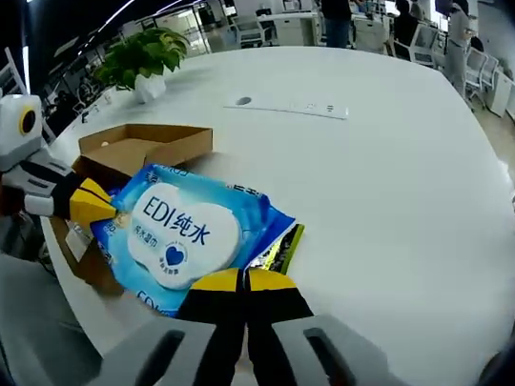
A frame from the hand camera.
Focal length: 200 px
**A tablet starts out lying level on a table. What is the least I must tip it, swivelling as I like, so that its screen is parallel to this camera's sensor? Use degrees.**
38

